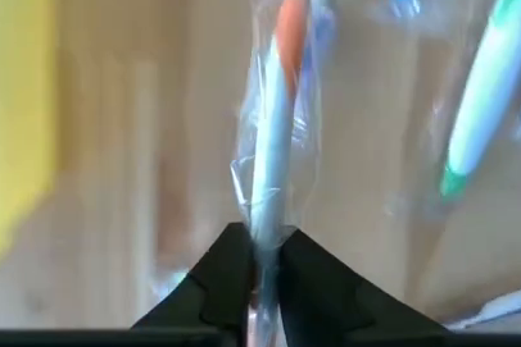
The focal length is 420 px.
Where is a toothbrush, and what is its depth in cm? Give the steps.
Position in the image: (494, 74)
Endpoints: (474, 62), (519, 78)
Size in the image = sqrt((519 - 474)**2 + (78 - 62)**2) = 48 px
Physical size ~ 1.8 cm
Depth = focal length * physical size / size in the image = 420 * 1.8 / 48 = 15.8 cm
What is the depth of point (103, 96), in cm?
15.8
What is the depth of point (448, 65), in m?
0.150
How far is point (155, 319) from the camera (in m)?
0.061
